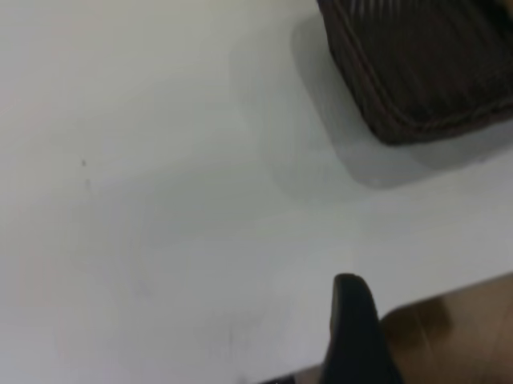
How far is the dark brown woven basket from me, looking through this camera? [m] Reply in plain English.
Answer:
That's 0.484 metres.
